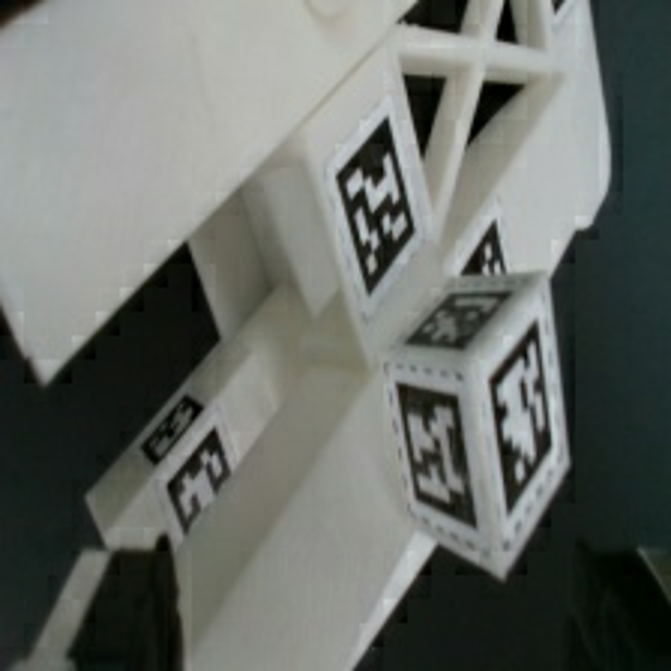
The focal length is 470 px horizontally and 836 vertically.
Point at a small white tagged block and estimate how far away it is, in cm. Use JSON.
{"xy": [474, 390], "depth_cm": 9.5}
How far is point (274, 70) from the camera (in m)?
0.098
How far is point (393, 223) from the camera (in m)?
0.120
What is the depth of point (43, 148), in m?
0.075
